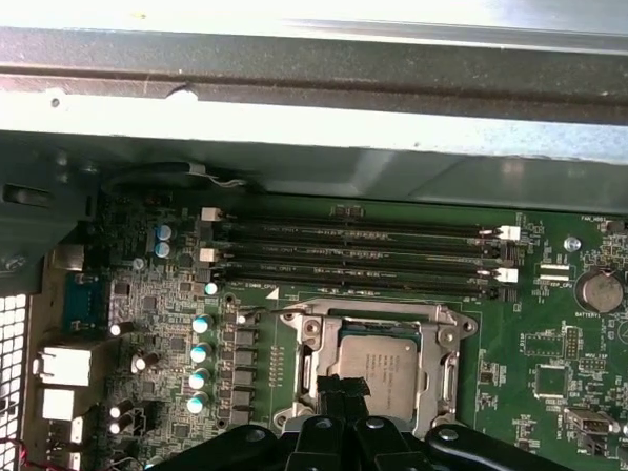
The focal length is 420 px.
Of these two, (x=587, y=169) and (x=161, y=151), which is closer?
(x=587, y=169)

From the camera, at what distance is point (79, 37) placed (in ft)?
0.24

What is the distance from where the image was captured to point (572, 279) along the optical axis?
8.50 inches

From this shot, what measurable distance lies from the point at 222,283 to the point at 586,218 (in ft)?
0.64

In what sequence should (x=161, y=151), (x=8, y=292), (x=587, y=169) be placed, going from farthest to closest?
(x=8, y=292)
(x=161, y=151)
(x=587, y=169)

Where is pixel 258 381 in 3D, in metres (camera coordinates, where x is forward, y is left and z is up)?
(0.220, 0.029, -0.077)

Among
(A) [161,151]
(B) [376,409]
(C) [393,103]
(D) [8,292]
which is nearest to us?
(C) [393,103]

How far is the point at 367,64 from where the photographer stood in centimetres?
7.1

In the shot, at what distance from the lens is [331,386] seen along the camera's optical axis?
0.498 ft

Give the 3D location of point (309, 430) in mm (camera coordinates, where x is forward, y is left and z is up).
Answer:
(108, 1, -51)

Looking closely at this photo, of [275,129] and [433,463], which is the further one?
[433,463]

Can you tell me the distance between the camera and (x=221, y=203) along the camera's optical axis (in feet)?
0.73

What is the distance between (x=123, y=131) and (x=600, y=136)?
84 millimetres

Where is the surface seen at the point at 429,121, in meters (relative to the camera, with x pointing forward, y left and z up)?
(0.072, -0.020, 0.020)

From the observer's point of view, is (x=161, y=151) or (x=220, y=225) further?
(x=220, y=225)

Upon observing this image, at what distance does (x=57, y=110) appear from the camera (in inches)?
2.91

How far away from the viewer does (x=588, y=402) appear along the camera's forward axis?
0.703ft

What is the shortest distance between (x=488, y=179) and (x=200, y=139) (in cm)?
11.6

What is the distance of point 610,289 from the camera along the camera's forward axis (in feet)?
0.69

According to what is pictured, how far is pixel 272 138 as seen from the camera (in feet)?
0.24

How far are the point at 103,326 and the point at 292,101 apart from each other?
19.8 cm

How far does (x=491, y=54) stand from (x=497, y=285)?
0.524 feet

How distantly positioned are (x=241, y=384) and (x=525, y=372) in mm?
148
